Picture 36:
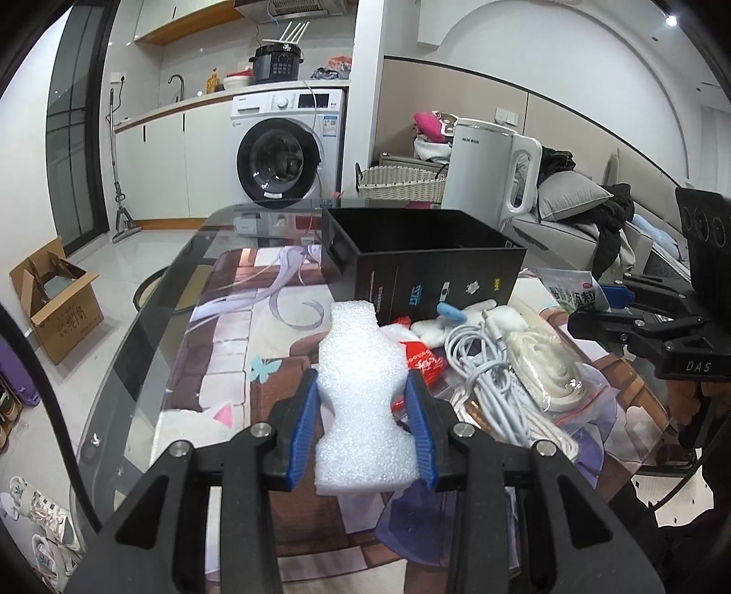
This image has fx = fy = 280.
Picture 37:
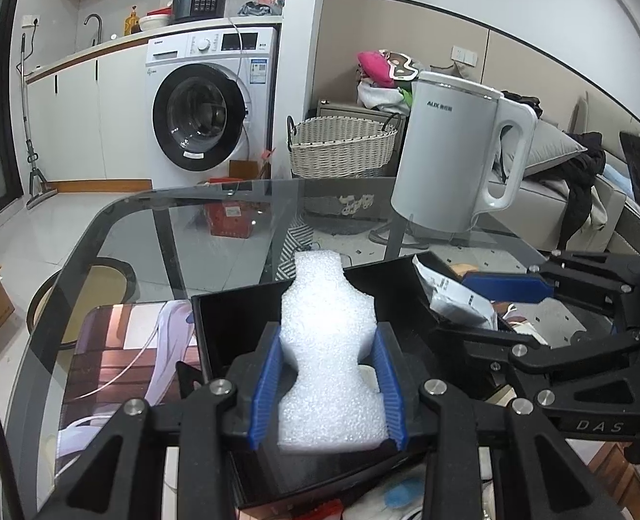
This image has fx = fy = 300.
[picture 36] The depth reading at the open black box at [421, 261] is 0.202 m.
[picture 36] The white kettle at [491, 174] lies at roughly 0.454 m from the camera.
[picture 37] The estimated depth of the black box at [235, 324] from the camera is 0.178 m.
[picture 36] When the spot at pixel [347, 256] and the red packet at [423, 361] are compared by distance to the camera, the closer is the red packet at [423, 361].
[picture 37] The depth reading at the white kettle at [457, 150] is 0.348 m.
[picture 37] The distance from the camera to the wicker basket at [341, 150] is 0.971 m.
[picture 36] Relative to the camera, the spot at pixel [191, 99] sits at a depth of 1.094 m.
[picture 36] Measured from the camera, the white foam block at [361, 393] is 0.107 m away.
